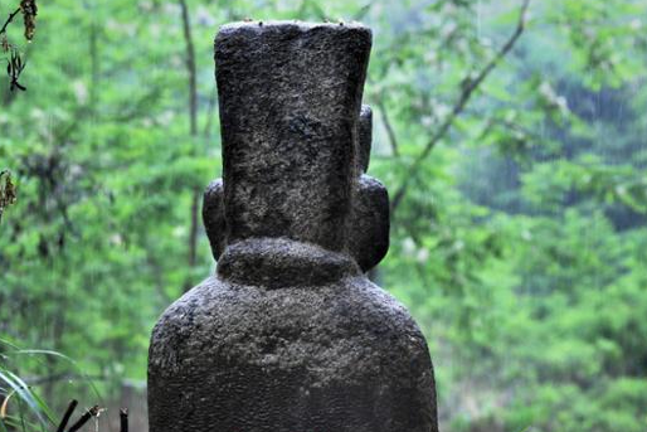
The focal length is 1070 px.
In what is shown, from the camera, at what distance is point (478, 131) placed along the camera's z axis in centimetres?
938

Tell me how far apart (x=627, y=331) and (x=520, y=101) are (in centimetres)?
607

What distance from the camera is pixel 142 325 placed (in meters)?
10.6

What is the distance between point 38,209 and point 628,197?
4734 mm

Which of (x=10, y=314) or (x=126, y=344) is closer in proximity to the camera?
(x=10, y=314)

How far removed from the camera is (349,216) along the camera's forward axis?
3471mm

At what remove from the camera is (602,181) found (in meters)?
9.02

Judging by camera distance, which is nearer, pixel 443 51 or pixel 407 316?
pixel 407 316

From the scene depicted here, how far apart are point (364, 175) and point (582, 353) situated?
1109 cm

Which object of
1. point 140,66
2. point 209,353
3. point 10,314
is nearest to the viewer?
point 209,353

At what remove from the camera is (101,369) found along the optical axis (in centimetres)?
986

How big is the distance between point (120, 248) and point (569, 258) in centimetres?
398

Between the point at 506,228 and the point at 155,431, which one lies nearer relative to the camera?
the point at 155,431

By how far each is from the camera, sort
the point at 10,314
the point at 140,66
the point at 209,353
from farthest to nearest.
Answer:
the point at 140,66, the point at 10,314, the point at 209,353

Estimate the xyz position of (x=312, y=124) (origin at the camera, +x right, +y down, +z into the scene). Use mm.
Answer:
(-34, -289, 3390)

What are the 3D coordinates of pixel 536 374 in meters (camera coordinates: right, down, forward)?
(3.01, 2.24, 15.09)

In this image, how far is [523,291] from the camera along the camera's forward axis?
52.2ft

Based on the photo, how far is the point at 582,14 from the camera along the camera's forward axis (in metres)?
8.89

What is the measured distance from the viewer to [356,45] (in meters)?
3.40

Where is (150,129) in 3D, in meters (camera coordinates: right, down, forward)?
(-1.46, -0.73, 9.06)

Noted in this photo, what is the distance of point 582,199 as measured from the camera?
16.0 m

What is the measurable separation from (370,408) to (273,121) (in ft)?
3.11

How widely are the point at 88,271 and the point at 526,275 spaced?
22.9 feet
